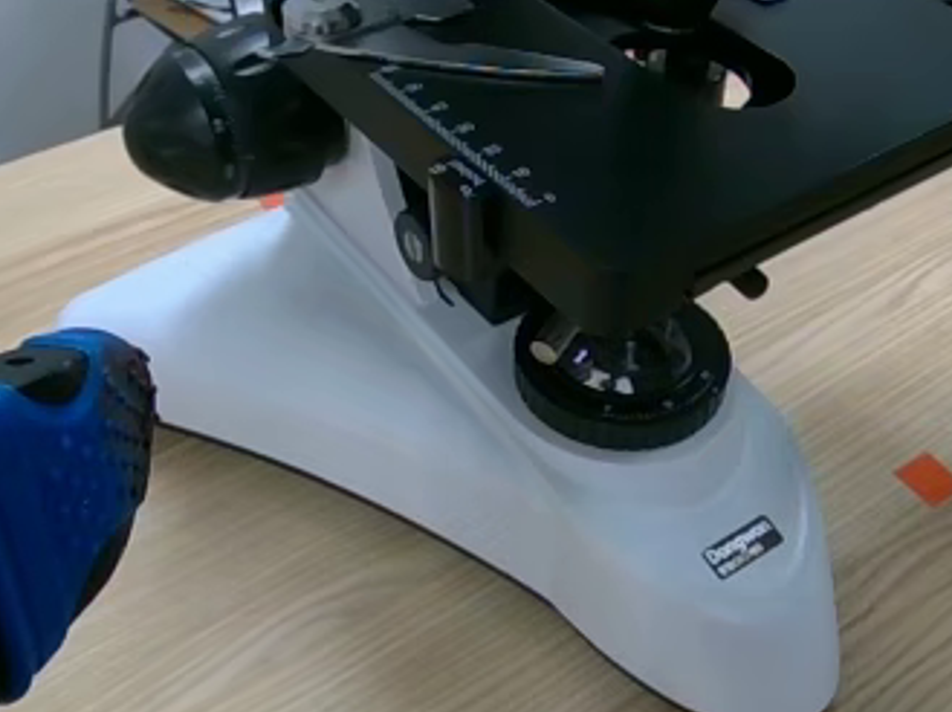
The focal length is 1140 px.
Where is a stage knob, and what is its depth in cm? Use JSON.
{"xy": [224, 125], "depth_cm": 32.4}
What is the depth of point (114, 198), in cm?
52.6
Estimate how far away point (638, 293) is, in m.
0.213
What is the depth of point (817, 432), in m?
0.430
